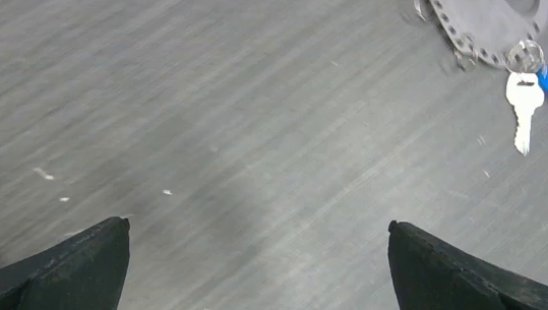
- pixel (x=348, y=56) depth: 281 mm
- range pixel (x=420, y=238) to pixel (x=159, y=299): 172 mm
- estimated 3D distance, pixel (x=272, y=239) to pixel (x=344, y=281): 52 mm
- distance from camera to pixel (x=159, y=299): 245 mm
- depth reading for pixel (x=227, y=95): 262 mm
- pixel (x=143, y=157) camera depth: 249 mm
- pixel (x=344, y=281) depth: 269 mm
